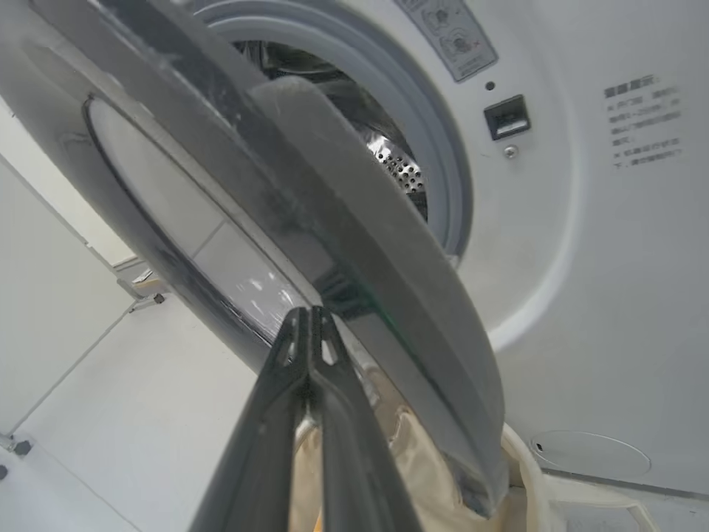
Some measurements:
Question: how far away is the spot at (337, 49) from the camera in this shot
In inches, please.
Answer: About 9.7in from the camera.

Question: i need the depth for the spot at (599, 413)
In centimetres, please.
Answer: About 36.5cm from the camera.

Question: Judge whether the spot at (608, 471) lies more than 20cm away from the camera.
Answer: yes

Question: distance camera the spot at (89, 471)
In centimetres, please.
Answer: It's 97.7cm away.

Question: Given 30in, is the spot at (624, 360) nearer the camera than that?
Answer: yes

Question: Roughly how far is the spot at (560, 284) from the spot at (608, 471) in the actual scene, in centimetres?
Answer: My estimate is 28.1cm.

